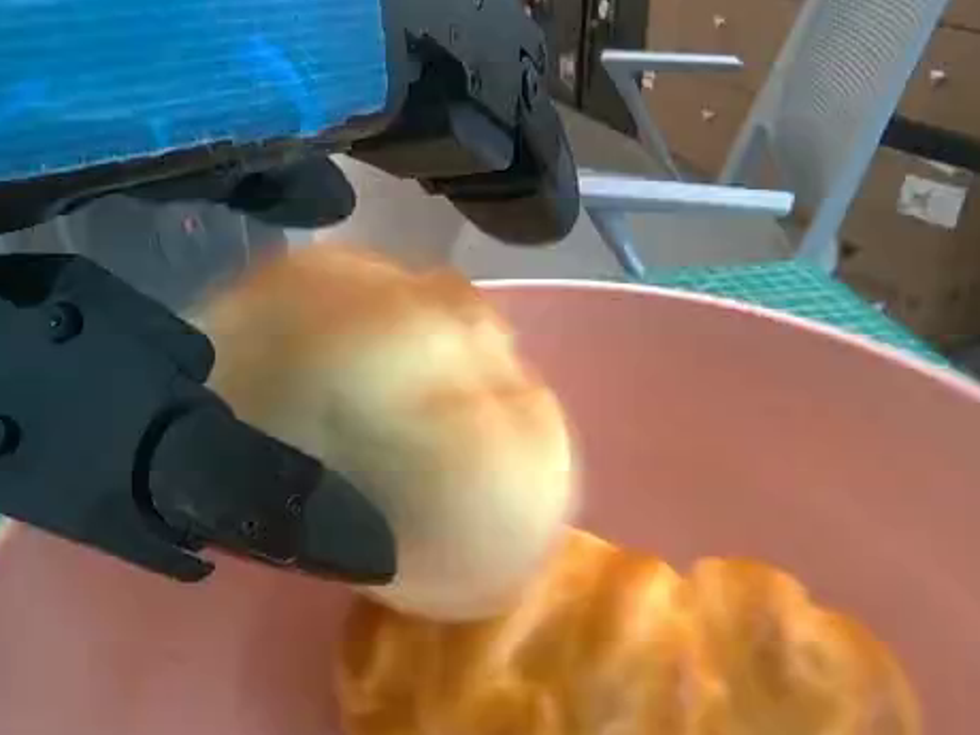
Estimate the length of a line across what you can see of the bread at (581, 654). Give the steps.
Actual span ~ 10.6 cm
Endpoints: (339, 654), (889, 654)
Span in pixels = 889 - 339 = 550 px
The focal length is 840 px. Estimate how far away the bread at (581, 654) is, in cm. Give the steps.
Depth = focal length * actual span / span in pixels = 840 * 10.6 / 550 = 16.2 cm
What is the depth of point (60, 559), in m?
0.148
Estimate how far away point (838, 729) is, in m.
0.145
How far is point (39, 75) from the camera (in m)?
0.060
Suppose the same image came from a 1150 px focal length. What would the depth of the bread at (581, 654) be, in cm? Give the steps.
Depth = focal length * actual span / span in pixels = 1150 * 10.6 / 550 = 22.2 cm
